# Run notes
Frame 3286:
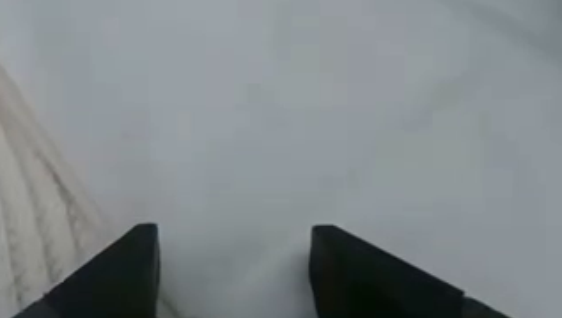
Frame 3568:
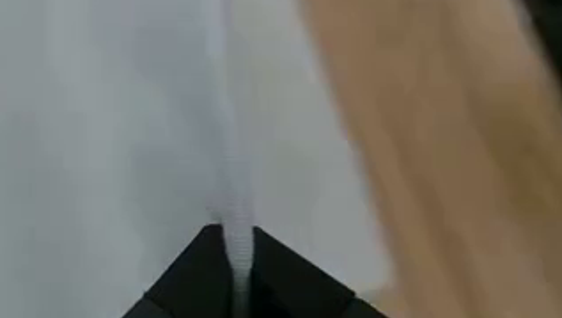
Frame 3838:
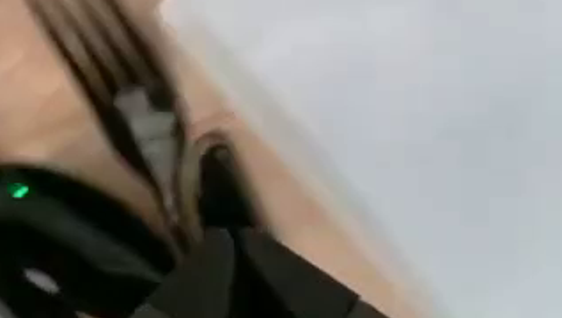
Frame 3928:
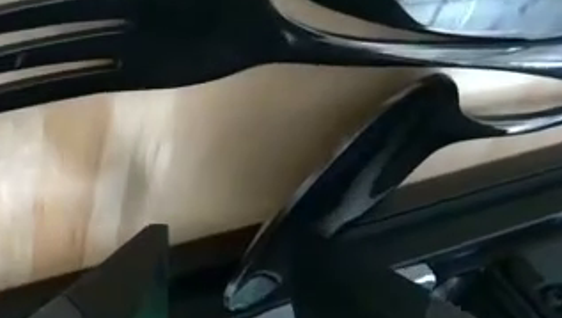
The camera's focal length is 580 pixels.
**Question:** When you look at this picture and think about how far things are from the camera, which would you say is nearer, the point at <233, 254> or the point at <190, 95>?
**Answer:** That would be the point at <190, 95>.

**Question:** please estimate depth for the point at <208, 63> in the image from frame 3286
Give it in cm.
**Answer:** Its depth is about 14.4 cm.

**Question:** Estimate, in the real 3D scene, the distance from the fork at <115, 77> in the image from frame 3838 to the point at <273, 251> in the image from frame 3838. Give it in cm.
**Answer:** Estimated: 6.8 cm.

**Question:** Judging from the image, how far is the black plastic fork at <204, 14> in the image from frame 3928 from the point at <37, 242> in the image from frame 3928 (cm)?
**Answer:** They're about 4.9 cm apart.

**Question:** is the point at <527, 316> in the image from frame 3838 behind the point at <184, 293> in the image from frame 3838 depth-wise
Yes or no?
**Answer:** yes

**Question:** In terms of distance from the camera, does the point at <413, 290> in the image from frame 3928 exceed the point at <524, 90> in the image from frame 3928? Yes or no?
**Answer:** no

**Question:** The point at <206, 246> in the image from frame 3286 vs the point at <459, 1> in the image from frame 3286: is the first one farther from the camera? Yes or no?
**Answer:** no

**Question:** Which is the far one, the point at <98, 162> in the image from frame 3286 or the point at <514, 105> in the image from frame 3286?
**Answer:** It's the point at <514, 105> in the image from frame 3286.

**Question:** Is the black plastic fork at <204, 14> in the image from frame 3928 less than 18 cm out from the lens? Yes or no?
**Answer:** yes

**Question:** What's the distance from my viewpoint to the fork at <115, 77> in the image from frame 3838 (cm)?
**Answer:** It's about 13.7 cm away.

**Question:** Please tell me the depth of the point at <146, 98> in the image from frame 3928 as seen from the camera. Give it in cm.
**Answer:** About 8.6 cm.

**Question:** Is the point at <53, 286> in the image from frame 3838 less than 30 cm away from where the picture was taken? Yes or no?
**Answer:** yes

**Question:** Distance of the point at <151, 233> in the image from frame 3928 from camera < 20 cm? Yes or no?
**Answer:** yes

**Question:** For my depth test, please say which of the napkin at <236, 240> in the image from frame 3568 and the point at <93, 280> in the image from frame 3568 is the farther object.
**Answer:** The point at <93, 280> in the image from frame 3568, it's more distant.

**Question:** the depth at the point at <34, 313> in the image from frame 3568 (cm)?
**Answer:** About 11.8 cm from the camera.

